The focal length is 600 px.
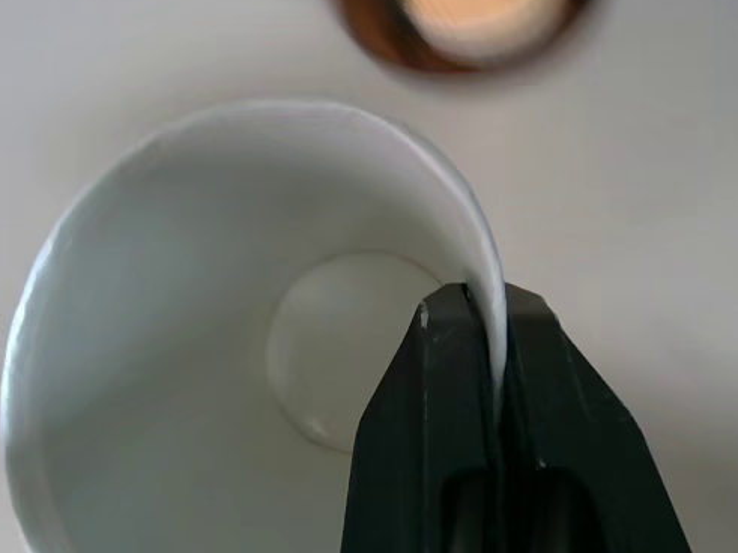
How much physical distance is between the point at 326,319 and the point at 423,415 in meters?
0.077

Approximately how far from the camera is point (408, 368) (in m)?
0.068

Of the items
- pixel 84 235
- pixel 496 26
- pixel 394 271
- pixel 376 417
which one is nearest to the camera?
pixel 376 417

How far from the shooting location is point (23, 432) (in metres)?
0.084

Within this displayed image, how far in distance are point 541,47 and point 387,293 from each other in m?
0.126

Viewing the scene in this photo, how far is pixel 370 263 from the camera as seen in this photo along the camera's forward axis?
0.442 ft

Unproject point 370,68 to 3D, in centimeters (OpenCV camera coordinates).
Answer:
(0.1, -7.9, 22.2)

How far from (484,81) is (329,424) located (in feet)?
0.449

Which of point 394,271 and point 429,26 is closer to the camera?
point 394,271

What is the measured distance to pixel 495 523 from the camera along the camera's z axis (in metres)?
0.060

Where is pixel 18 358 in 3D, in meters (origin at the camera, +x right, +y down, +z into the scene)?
(-0.049, 0.011, 0.086)

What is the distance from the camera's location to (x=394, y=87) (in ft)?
0.718

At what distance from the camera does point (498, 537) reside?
0.061 metres

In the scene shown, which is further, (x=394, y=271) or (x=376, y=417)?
(x=394, y=271)

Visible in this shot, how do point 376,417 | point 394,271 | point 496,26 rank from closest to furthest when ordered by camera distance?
point 376,417 → point 394,271 → point 496,26

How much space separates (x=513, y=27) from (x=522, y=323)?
166 millimetres

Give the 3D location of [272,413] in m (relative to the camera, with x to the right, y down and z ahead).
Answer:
(-0.021, 0.031, 0.136)

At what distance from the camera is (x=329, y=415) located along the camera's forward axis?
0.455 ft

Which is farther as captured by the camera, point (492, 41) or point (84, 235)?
point (492, 41)

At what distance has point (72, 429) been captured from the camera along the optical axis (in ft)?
0.288

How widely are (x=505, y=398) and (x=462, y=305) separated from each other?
0.047 ft

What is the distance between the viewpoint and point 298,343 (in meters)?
0.139

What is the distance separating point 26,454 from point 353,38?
0.187 meters
